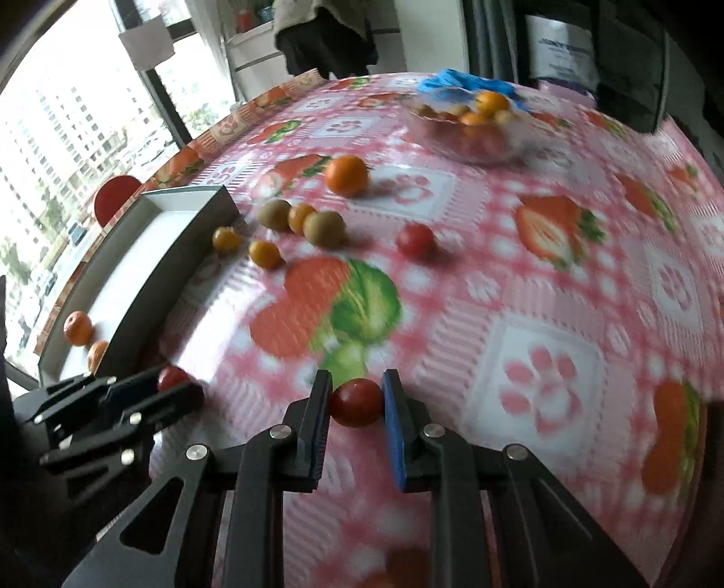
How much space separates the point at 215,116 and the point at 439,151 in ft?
6.826

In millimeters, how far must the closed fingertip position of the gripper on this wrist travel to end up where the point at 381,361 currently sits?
18

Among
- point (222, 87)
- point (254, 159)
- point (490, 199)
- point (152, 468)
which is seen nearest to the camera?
point (152, 468)

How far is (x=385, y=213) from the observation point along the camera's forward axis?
7.55 inches

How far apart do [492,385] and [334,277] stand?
0.109m

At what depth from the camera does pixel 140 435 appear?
8.8 cm

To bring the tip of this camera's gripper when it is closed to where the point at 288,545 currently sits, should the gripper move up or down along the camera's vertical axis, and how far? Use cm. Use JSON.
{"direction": "down", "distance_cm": 7.7}

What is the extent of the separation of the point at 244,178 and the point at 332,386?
0.273 m

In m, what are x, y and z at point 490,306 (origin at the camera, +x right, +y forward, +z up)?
(0.073, 0.138, 0.002)

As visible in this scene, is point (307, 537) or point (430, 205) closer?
point (307, 537)

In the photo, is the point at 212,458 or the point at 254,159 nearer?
the point at 212,458

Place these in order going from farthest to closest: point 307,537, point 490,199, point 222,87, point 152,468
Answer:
1. point 222,87
2. point 490,199
3. point 152,468
4. point 307,537

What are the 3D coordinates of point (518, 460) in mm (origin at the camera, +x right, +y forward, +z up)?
(45, 59, -42)

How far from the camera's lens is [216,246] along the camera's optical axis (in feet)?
0.645

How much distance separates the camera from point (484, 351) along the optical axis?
126mm

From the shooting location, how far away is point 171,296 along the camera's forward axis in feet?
0.640

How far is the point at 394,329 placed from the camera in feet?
0.473

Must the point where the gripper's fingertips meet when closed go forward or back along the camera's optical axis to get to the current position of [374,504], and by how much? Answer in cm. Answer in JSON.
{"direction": "back", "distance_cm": 2.8}

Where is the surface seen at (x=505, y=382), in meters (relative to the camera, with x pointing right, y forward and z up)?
(0.071, 0.116, -0.035)

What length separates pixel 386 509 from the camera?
99mm

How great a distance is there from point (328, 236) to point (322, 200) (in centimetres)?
6.4

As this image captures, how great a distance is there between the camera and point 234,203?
0.229 metres

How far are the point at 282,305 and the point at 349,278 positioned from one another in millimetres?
45

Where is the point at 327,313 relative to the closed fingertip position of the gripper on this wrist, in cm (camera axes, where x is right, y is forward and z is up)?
(-1.7, 2.9, 3.4)

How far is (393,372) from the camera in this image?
0.115 metres

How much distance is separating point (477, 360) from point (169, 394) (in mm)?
160
